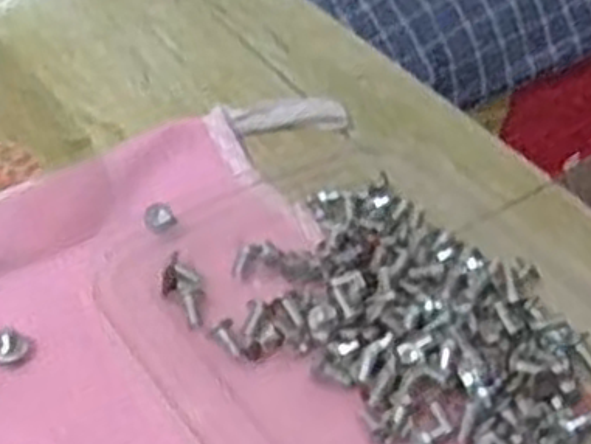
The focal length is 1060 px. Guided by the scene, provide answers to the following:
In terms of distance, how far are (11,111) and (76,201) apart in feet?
0.258

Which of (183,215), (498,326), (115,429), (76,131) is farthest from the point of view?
(76,131)

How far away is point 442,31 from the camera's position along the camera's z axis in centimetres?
80.4

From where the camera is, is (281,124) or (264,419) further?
(281,124)

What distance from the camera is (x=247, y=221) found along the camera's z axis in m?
0.412

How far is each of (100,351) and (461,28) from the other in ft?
1.729

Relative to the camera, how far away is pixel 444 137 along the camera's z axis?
0.465 metres

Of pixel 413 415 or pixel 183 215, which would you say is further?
pixel 183 215

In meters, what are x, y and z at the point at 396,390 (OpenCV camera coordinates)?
(0.033, 0.055, 0.349)

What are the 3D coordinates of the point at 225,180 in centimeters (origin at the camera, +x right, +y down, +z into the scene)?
(-2.9, -1.7, 43.2)

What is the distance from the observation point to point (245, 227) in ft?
1.343

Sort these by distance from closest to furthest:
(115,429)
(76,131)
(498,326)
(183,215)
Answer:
(115,429) < (498,326) < (183,215) < (76,131)

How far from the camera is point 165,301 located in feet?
1.238

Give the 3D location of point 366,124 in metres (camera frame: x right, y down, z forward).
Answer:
(0.031, -0.043, 0.472)

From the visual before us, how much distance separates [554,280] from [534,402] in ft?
0.223

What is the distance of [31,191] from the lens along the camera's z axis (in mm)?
412

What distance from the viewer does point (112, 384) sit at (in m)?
0.351

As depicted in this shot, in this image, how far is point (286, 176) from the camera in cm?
44.2

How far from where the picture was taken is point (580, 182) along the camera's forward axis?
62.36 inches

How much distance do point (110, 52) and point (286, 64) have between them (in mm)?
84

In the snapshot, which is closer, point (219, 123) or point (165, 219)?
point (165, 219)

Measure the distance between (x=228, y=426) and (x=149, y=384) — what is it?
0.031 m

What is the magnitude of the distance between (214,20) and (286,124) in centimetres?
9.8
